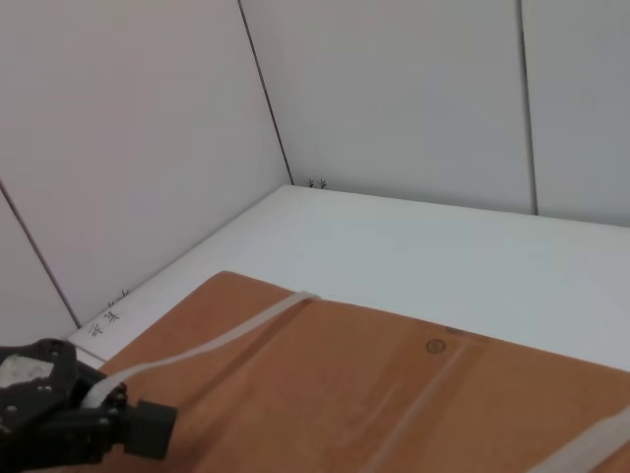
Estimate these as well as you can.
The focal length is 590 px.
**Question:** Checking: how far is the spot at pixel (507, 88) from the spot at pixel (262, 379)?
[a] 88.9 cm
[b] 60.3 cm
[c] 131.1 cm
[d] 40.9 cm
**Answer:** d

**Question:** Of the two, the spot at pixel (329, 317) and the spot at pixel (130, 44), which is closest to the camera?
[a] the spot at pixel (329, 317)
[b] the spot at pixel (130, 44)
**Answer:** a

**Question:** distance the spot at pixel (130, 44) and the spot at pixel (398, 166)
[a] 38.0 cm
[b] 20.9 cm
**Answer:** a

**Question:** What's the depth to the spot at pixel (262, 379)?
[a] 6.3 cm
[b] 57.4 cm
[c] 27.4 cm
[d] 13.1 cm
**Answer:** b

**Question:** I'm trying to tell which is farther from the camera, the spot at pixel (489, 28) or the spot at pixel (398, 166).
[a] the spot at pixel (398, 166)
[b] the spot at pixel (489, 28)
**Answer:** a

